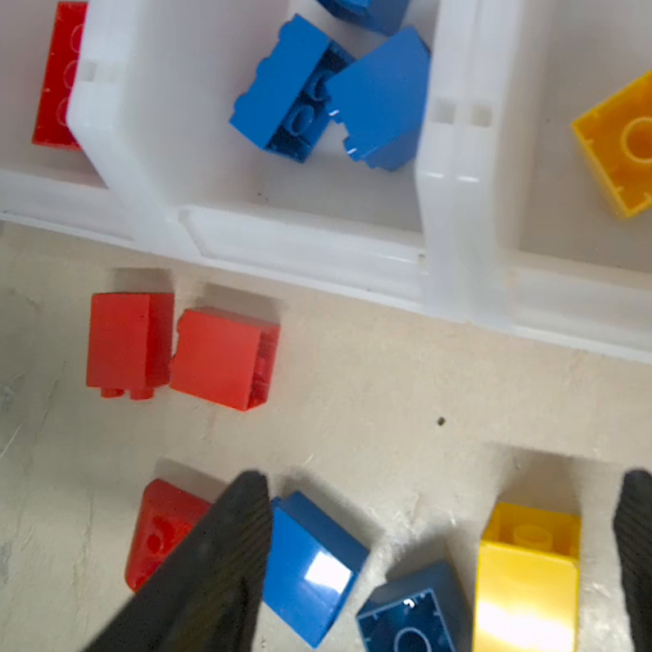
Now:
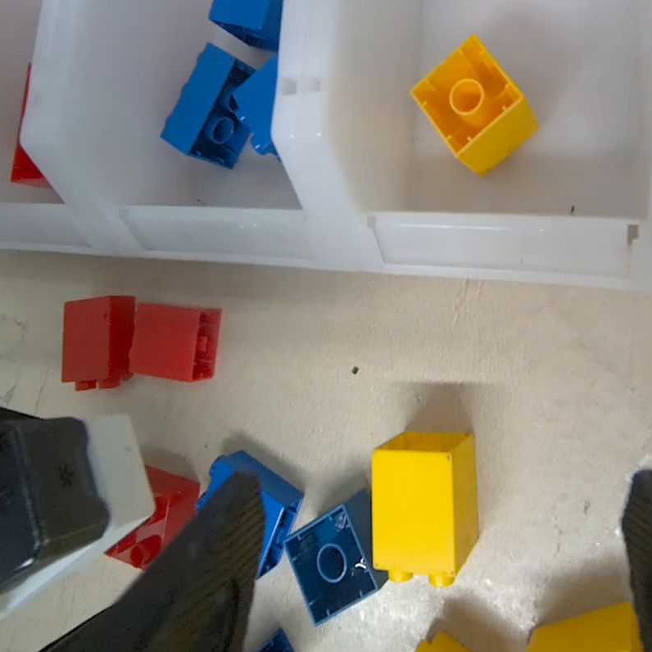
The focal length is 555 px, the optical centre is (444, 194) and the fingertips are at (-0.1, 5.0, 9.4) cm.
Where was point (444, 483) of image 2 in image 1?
[568, 591]
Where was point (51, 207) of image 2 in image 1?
[90, 191]
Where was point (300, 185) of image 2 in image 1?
[432, 227]
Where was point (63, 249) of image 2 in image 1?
[99, 237]
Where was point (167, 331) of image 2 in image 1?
[219, 346]
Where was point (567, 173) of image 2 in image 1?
out of view
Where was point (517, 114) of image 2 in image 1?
out of view
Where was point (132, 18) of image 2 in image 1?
out of view
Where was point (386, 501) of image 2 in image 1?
[492, 599]
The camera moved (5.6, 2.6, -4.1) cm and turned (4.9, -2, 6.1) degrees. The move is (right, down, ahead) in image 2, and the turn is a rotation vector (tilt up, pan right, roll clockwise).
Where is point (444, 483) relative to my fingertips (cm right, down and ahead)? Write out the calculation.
Same point in image 1: (568, 591)
Lens distortion: small
Without the rotation = (568, 591) rotated by (-4.9, 2, -6.1) degrees = (645, 654)
Disparity in x = 645 - 444 = 201 px
Pixels from centre = 645 - 444 = 201 px
Depth = (focal length · move right - pixels from centre · move ahead) / disparity = (555 · 5.6 - 201 · (-4.1)) / 201 = (3108 - (-824.1)) / 201 = 3932.1 / 201 = 19.6 cm
Right of the camera ≈ 0.0 cm
Down from the camera ≈ 9.6 cm
Offset = (right, down, depth) - fingertips = (0.0, 9.6, 19.6) - (-0.1, 5.0, 9.4) = (0.1, 4.6, 10.2) cm
Between the fingers? no
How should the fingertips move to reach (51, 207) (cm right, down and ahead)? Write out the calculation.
Same point in image 1: (90, 191)
Lens distortion: small
Without the rotation = (90, 191) rotated by (-4.9, 2, -6.1) degrees = (119, 274)
Disparity in x = 119 - 51 = 68 px
Pixels from centre = 119 - 444 = -325 px
Depth = (focal length · move right - pixels from centre · move ahead) / disparity = (555 · 5.6 - (-325) · (-4.1)) / 68 = (3108 - 1332.5) / 68 = 1775.5 / 68 = 26.1 cm
Right of the camera = (x - centre x) · depth / focal length = (51 - 444) · 26.1 / 555 = -18.5 cm
Down from the camera = (y - centre y) · depth / focal length = (207 - 194) · 26.1 / 555 = 0.6 cm
Offset = (right, down, depth) - fingertips = (-18.5, 0.6, 26.1) - (-0.1, 5.0, 9.4) = (-18.4, -4.4, 16.7) cm
Between the fingers? no
